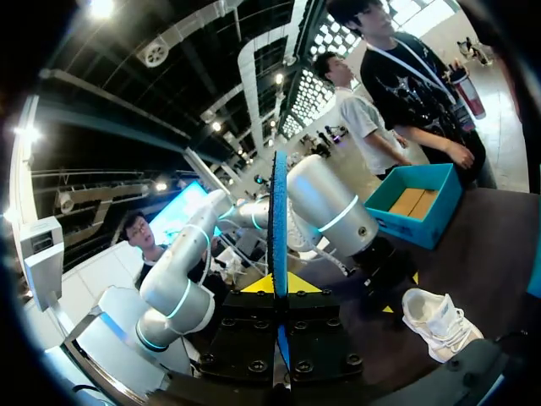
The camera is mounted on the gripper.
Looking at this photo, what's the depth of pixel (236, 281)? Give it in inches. The distance from the camera to pixel (236, 281) is 158.5 in.
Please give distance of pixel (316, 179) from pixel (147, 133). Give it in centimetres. A string stretched from pixel (316, 179) to pixel (147, 133) would measure 639.9 cm.
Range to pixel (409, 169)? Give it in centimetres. The camera sees pixel (409, 169) at a depth of 66.0 cm.
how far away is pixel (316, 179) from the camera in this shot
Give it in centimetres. The depth of pixel (316, 179) is 28.7 cm.
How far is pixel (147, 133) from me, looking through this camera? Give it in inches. Looking through the camera, pixel (147, 133) is about 165.2 in away.
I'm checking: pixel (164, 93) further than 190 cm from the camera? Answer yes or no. yes
